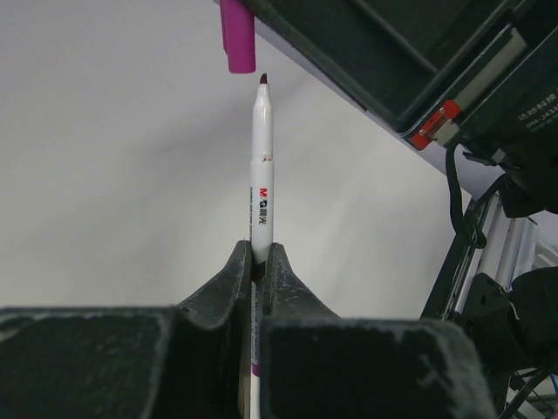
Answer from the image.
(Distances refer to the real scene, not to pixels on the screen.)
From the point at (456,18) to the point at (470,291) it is 0.41 m.
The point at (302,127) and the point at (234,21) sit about 0.40 m from each other.
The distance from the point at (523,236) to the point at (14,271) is 0.68 m.
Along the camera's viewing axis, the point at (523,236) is 0.55 m out.
